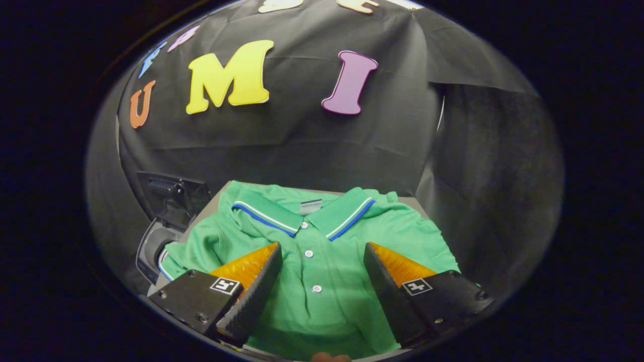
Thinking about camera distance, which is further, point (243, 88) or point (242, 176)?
point (242, 176)

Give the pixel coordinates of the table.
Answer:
(221, 193)

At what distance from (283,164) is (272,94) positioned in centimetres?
30.6

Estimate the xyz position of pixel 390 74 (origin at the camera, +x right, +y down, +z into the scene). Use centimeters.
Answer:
(22.1, -43.3, 39.8)

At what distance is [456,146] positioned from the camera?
1.249 feet

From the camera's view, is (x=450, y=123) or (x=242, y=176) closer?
(x=450, y=123)

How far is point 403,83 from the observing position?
40.7 centimetres

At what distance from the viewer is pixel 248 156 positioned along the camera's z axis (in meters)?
0.57

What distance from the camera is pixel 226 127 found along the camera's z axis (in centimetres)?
49.0

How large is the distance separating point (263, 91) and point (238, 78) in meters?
0.12

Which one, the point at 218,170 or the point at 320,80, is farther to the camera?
the point at 218,170

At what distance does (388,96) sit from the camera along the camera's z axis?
1.470 ft

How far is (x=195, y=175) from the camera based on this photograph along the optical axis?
595mm

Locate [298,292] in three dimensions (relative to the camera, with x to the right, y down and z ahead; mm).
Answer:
(-25, 109, 108)

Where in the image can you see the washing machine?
[156, 241]

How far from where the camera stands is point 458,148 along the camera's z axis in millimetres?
375

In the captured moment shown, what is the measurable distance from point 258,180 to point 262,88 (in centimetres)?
42.3

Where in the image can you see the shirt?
[322, 272]

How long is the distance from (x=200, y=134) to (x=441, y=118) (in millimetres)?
933

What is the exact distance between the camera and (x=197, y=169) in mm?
578
